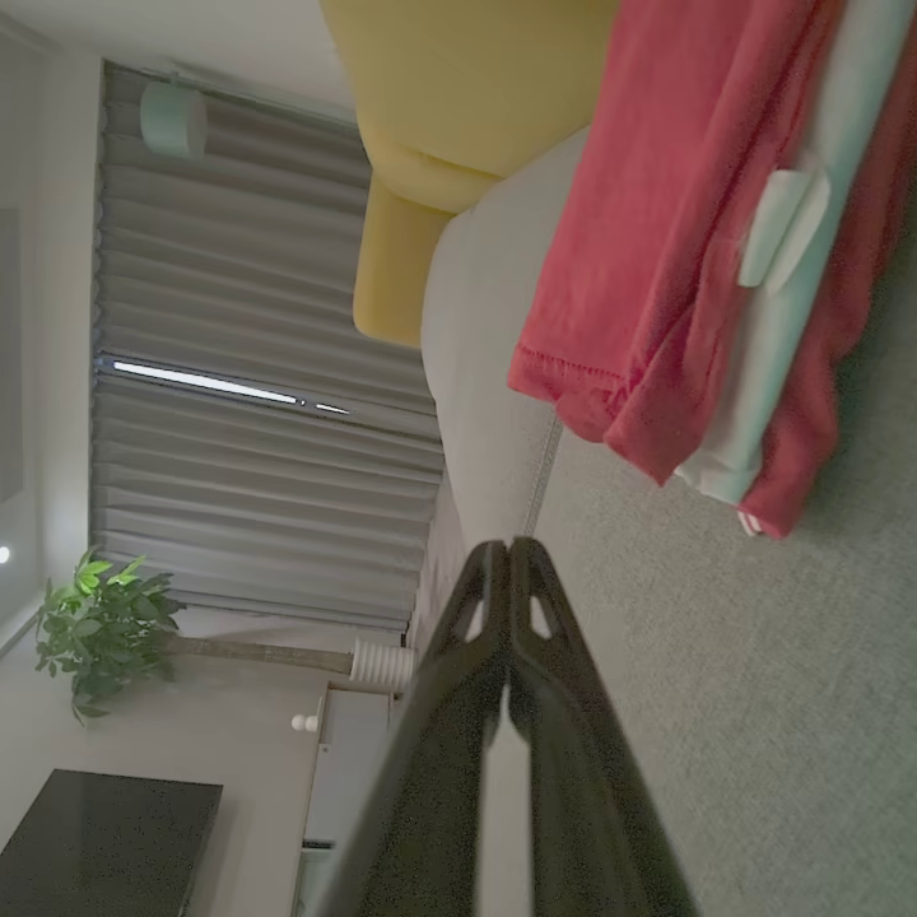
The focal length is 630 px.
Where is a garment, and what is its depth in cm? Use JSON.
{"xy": [786, 256], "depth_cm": 14.1}
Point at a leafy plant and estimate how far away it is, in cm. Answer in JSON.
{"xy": [107, 625], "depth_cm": 311.0}
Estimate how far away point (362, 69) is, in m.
0.895
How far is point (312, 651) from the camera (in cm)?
352.6
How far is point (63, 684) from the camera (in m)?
3.200
